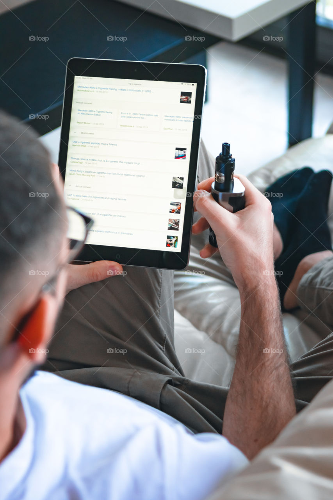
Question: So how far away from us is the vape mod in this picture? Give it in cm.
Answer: Approximately 68.6cm.

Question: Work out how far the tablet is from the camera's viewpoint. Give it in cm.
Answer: Approximately 70.5cm.

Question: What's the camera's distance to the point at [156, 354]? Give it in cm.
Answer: Approximately 70.7cm.

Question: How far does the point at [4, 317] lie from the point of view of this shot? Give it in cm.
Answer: Approximately 44.3cm.

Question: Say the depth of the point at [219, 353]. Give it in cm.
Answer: Approximately 79.6cm.

